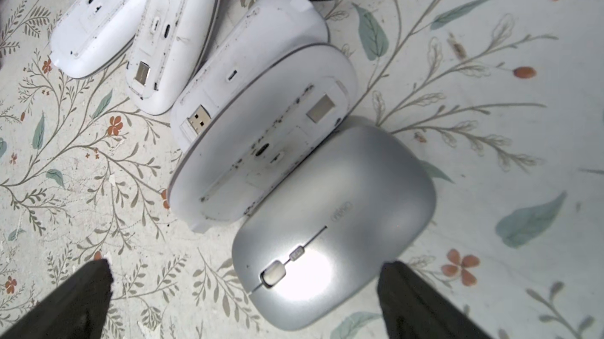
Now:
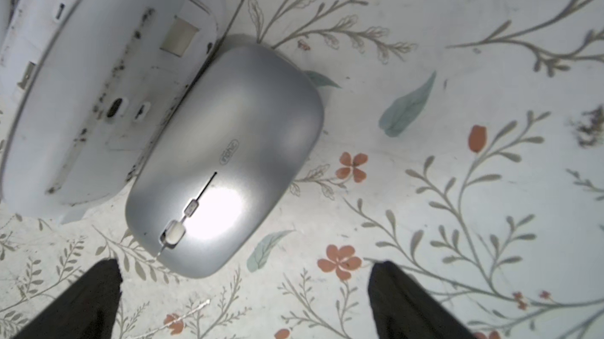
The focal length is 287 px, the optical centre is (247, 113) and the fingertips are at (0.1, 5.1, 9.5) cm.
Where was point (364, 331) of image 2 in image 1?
out of view
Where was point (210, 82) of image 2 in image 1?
[332, 149]
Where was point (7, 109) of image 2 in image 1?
[165, 135]
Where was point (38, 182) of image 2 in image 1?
[197, 189]
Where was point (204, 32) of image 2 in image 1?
[338, 109]
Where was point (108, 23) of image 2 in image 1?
[280, 89]
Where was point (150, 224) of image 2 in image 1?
[254, 259]
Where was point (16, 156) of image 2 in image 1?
[190, 166]
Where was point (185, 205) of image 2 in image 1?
[291, 249]
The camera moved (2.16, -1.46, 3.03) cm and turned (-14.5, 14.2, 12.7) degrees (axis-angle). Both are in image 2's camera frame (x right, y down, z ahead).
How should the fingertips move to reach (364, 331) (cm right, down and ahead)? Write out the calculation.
Same point in image 1: out of view, so can't triangulate
Estimated depth ≈ 14.8 cm
Right of the camera ≈ 6.1 cm
Down from the camera ≈ 10.6 cm
Offset = (right, down, depth) - fingertips = (6.1, 10.6, 14.8) - (0.1, 5.1, 9.5) = (6.0, 5.5, 5.3) cm
Between the fingers? no
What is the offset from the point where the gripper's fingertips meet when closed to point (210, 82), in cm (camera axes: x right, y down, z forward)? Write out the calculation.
Same point in image 1: (332, 149)
Lens distortion: small
Without the rotation = (332, 149) rotated by (14.5, -14.2, -12.7) degrees = (257, 65)
Disparity in x = 257 - 210 = 47 px
Pixels from centre = 257 - 247 = 10 px
Depth = (focal length · move right - pixels from centre · move ahead) / disparity = (287 · 2.16 - 10 · 3.03) / 47 = (619.92 - 30.3) / 47 = 589.62 / 47 = 12.5 cm
Right of the camera = (x - centre x) · depth / focal length = (210 - 247) · 12.5 / 287 = -1.6 cm
Down from the camera = (y - centre y) · depth / focal length = (82 - 113) · 12.5 / 287 = -1.4 cm
Offset = (right, down, depth) - fingertips = (-1.6, -1.4, 12.5) - (0.1, 5.1, 9.5) = (-1.7, -6.5, 3.0) cm
Between the fingers? no
